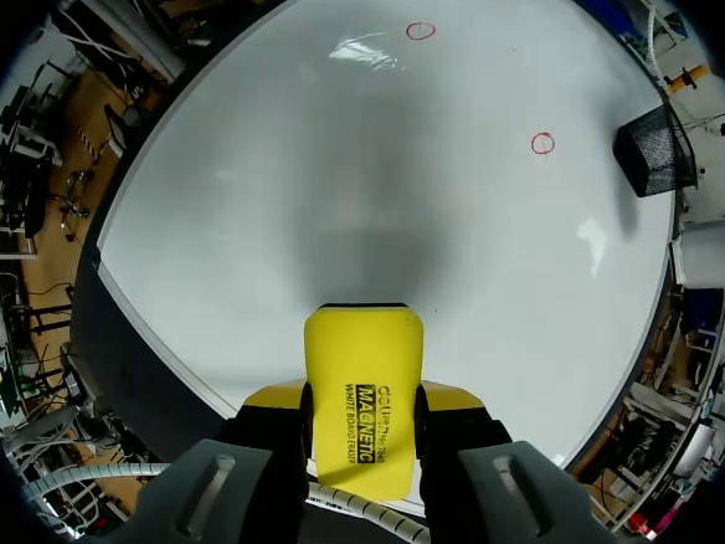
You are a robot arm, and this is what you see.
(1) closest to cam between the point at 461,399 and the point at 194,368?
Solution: the point at 461,399
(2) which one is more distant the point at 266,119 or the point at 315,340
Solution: the point at 266,119
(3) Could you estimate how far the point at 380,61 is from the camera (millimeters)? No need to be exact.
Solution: ~167 mm
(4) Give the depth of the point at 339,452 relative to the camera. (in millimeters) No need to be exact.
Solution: ~89 mm
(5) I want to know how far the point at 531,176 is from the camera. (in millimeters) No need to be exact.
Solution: ~168 mm
